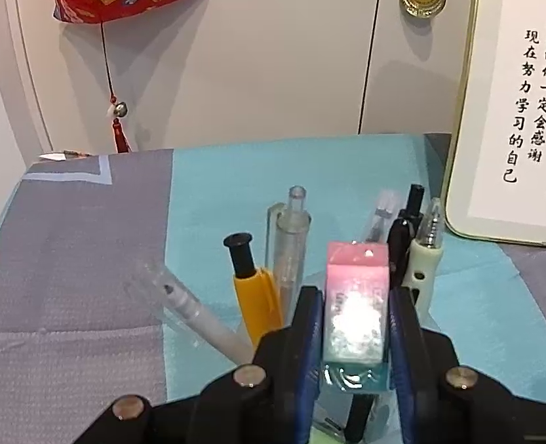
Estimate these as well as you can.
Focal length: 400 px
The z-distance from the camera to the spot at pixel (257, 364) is 8.8 centimetres.
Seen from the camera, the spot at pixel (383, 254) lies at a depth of 12.6 centimetres.
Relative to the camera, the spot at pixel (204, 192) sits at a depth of 33.2 centimetres.
